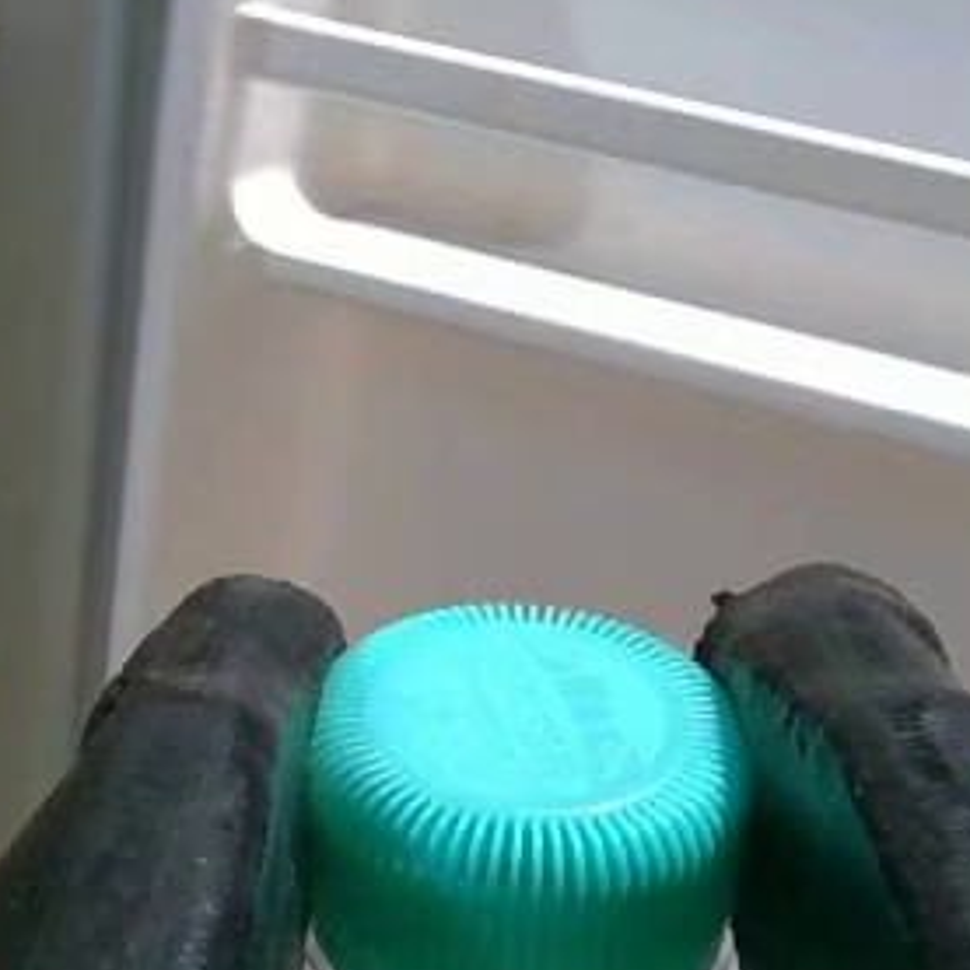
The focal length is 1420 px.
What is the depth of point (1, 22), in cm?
45.1
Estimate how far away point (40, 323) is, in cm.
46.4
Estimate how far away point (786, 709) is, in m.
0.08
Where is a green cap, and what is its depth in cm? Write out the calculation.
Position in the image: (523, 768)
Endpoints: (313, 833), (737, 833)
Size in the image = 737 - 313 = 424 px
Actual size ≈ 2.5 cm
Distance = focal length * actual size / size in the image = 1420 * 2.5 / 424 = 8.4 cm
